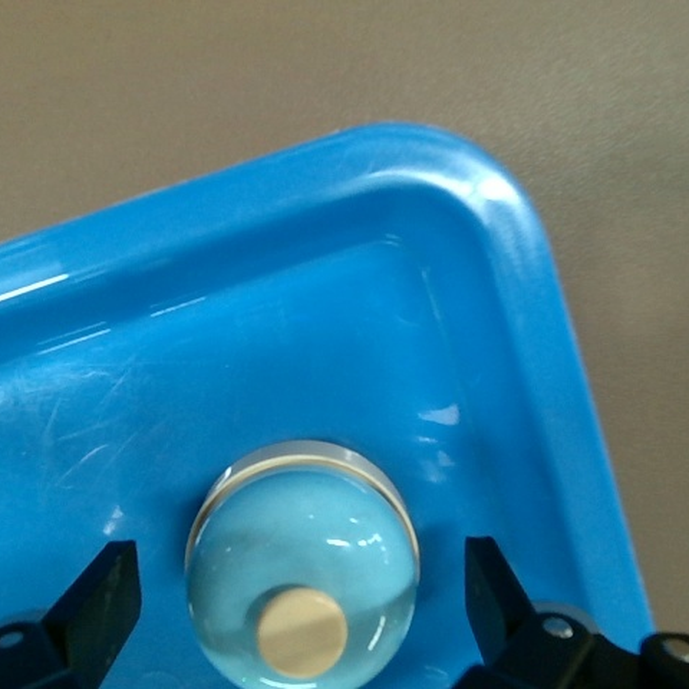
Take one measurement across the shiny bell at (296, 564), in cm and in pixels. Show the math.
Real size ≈ 5.8 cm
Edges: (185, 564), (419, 564)
Apparent size = 419 - 185 = 234 px
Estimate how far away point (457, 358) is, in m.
0.152
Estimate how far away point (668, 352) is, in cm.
16.0
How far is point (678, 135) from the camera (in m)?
0.154
